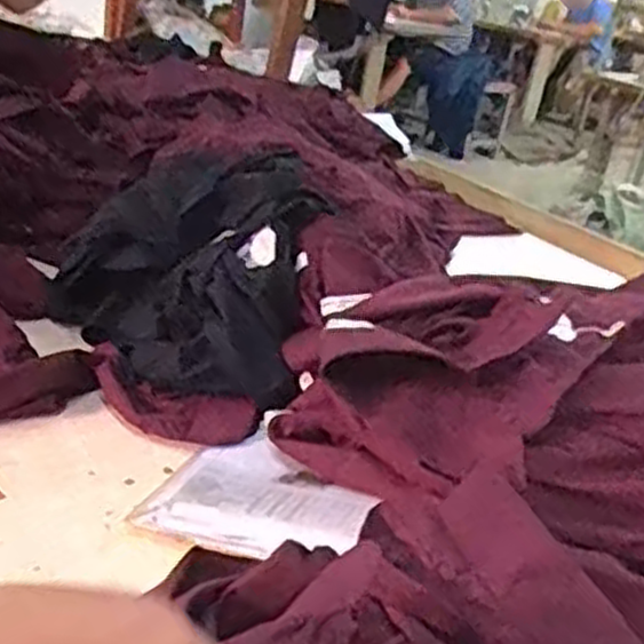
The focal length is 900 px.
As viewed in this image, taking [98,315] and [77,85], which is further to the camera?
[77,85]

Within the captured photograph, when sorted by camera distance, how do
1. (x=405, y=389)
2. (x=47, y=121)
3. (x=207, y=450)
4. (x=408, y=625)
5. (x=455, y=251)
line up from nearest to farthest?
(x=408, y=625) < (x=405, y=389) < (x=207, y=450) < (x=47, y=121) < (x=455, y=251)

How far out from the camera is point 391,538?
1.924 ft

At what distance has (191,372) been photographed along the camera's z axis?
820mm

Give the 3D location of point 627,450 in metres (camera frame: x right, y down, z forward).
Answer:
(0.231, 0.098, 0.694)

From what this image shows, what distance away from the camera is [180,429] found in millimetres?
772

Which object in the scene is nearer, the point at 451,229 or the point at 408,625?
the point at 408,625

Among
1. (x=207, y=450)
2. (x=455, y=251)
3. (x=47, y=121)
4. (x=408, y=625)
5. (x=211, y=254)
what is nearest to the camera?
(x=408, y=625)

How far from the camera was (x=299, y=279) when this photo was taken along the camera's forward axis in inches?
33.49

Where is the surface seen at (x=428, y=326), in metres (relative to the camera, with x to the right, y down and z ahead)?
(0.091, 0.004, 0.778)

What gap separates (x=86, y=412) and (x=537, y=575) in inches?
16.27

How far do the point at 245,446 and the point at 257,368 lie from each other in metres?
0.083

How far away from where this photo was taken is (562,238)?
1.757 meters

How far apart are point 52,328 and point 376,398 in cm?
42.2

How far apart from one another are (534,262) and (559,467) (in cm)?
87.3

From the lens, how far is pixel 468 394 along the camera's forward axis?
68.5 centimetres

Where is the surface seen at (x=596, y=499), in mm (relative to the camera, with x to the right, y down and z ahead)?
(199, 129, 664)

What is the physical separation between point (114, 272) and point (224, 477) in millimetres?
294

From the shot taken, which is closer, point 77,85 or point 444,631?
point 444,631

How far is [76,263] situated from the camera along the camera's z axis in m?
0.913

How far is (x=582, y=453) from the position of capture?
67.5cm

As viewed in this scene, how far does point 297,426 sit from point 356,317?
0.337 ft

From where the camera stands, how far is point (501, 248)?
148.1 cm
